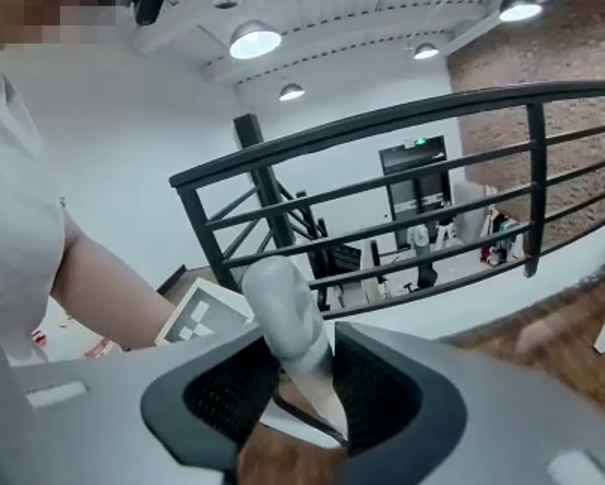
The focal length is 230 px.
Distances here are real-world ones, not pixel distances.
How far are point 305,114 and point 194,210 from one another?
5148mm

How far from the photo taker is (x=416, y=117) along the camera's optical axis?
0.625 m

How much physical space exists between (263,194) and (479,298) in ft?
4.969

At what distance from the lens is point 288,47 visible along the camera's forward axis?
3.179m

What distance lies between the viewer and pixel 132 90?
1812 millimetres

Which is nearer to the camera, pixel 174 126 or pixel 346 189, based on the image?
pixel 346 189

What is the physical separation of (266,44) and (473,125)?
552.6 centimetres

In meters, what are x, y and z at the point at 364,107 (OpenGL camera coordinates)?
(1.528, 3.297, -4.863)

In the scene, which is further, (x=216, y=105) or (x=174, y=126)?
(x=216, y=105)

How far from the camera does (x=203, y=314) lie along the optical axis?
0.186 meters

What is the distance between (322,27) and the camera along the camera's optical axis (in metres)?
2.956

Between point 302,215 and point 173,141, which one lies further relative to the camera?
point 302,215

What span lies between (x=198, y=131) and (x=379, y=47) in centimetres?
477.5

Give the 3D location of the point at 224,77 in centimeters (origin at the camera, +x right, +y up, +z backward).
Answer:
(-157.5, 320.5, -364.0)

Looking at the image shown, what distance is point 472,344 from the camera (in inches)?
33.00

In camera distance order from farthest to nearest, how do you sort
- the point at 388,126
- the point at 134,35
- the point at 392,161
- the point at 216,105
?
the point at 392,161, the point at 216,105, the point at 134,35, the point at 388,126

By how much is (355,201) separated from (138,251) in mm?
5084

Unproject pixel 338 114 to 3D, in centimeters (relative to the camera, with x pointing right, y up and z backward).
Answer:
(88.7, 310.9, -497.1)

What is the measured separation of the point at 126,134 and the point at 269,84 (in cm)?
415.5

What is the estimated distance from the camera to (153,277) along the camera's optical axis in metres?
2.064

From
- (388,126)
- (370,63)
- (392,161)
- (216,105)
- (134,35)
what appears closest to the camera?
(388,126)

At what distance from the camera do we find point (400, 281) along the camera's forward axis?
16.665 feet

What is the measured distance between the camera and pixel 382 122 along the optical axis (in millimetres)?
639
